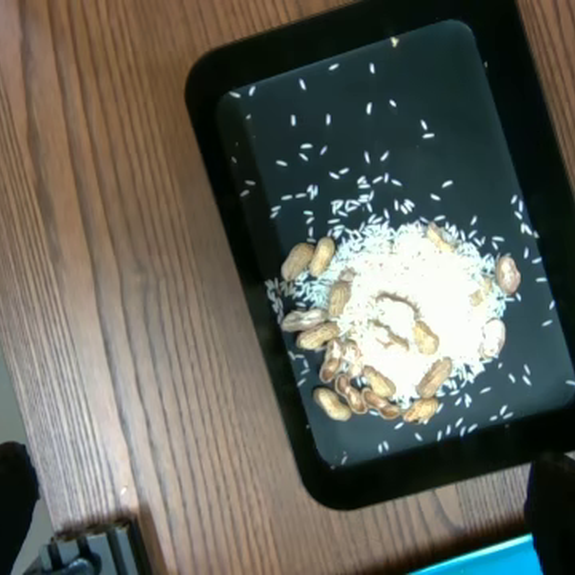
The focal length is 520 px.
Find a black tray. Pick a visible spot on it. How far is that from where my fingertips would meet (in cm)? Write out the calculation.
Where the fingertips would meet: at (277, 472), depth ≈ 9.5 cm
Black tray: at (457, 74), depth ≈ 31.7 cm
Ahead = object depth - fingertip depth = 31.7 - 9.5 = 22.2 cm
Right of the fingertips ≈ 10.8 cm
Down from the fingertips ≈ -16.6 cm
Distance = √(ahead² + right² + down²) = √(22.2² + 10.8² + (-16.6)²) = 29.7 cm
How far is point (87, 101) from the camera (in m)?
0.334
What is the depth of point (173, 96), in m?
0.330
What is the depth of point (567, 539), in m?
0.083
